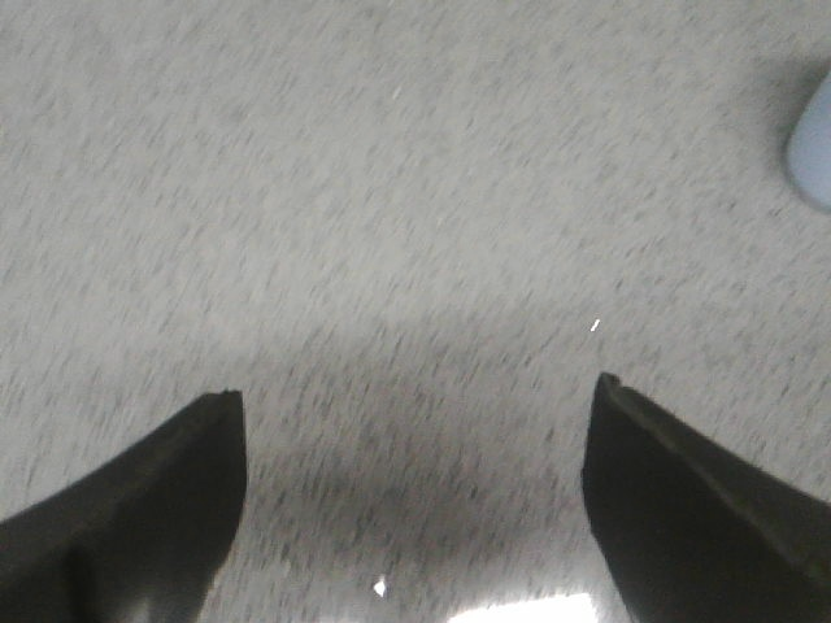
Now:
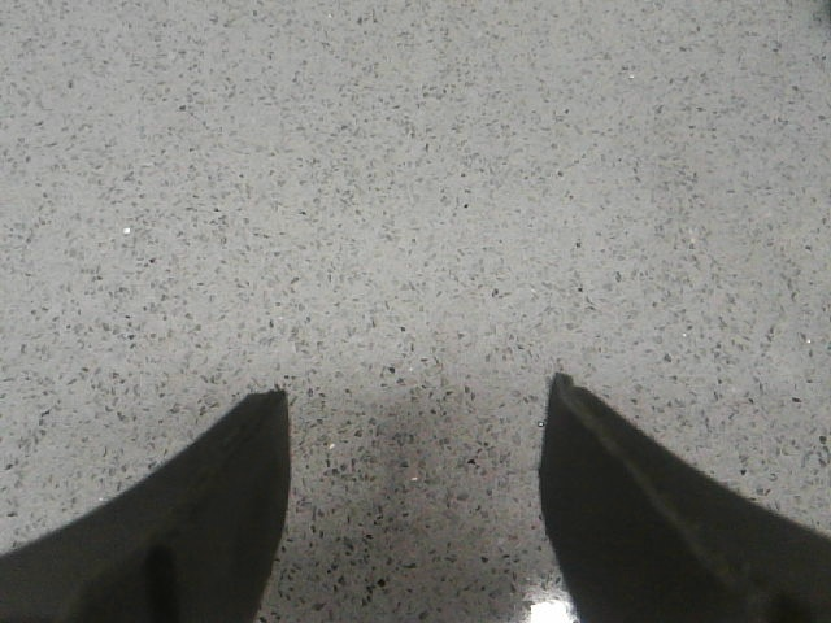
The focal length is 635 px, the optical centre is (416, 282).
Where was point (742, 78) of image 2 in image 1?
[698, 241]
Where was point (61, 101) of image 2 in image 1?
[44, 333]
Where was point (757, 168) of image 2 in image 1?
[716, 340]
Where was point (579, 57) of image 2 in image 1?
[539, 234]
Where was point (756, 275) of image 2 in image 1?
hidden
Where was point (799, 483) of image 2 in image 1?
out of view
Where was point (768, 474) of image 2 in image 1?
out of view
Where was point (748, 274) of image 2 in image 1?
hidden
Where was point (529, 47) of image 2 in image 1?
[489, 227]
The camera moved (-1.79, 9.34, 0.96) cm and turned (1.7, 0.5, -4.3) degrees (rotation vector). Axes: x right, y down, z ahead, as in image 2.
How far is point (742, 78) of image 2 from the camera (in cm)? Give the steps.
Match in image 1: (698, 241)
Lens distortion: small
With the camera's turn undone = (698, 241) rotated by (-1.7, -0.5, 4.3) degrees = (693, 281)
Shift in y = 281 − 78 = 203 px
Pixels from centre = 281 − 282 = -1 px
Depth = (focal length × move down − pixels from centre × move ahead) / shift = (635 × 9.34 − (-1) × 0.96) / 203 = (5930.9 − (-0.96)) / 203 = 5931.86 / 203 = 29.2 cm
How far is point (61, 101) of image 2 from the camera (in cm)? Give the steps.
Match in image 1: (44, 333)
Lens distortion: small
With the camera's turn undone = (44, 333) rotated by (-1.7, -0.5, 4.3) degrees = (32, 324)
Shift in y = 324 − 101 = 223 px
Pixels from centre = 324 − 282 = 42 px
Depth = (focal length × move down − pixels from centre × move ahead) / shift = (635 × 9.34 − 42 × 0.96) / 223 = (5930.9 − 40.32) / 223 = 5890.58 / 223 = 26.4 cm
